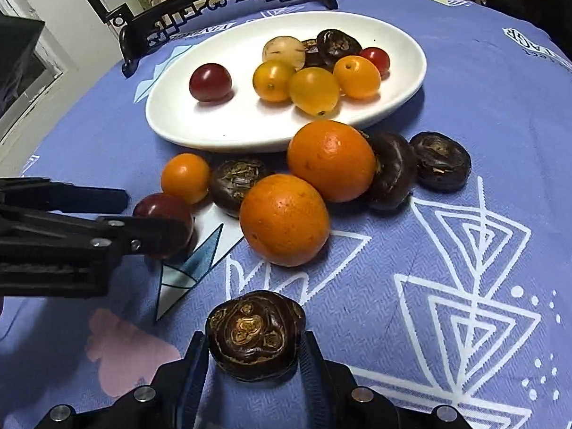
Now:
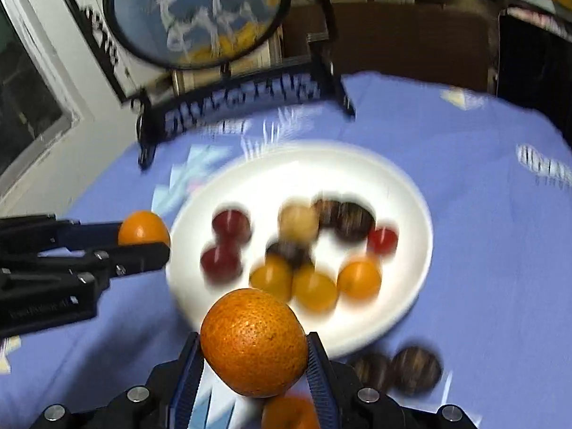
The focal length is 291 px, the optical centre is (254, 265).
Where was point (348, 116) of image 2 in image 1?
[330, 7]
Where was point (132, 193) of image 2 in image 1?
[118, 94]
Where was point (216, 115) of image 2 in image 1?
[198, 22]
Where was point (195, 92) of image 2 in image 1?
[176, 1]
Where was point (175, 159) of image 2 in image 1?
[159, 60]
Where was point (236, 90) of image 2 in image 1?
out of view
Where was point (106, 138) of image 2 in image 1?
[91, 85]
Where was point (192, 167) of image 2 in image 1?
[177, 59]
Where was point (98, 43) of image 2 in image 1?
out of view
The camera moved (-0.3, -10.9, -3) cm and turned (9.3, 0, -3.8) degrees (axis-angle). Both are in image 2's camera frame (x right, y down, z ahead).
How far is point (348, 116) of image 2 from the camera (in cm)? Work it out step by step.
Same point in image 1: (330, 7)
Lens distortion: too large to triangulate
Depth by eye ~ 41.0 cm
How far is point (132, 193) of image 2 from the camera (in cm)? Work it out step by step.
Same point in image 1: (118, 94)
Lens distortion: too large to triangulate
Depth by eye ~ 44.4 cm
